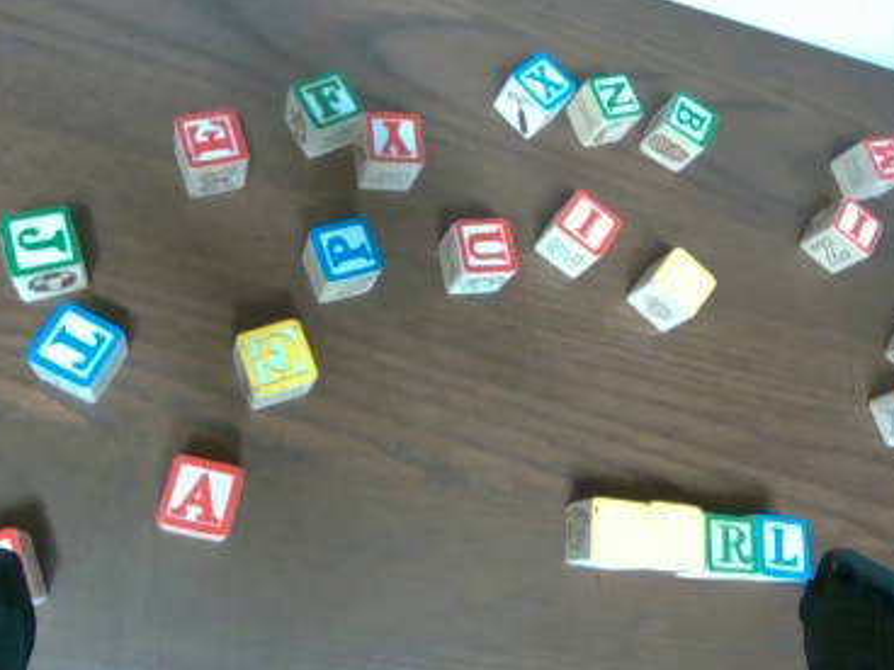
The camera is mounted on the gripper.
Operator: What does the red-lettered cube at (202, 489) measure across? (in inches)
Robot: approximately 1.2 inches
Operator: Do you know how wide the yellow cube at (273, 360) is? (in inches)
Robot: approximately 1.3 inches
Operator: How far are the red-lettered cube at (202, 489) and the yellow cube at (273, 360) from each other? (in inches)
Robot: approximately 2.5 inches
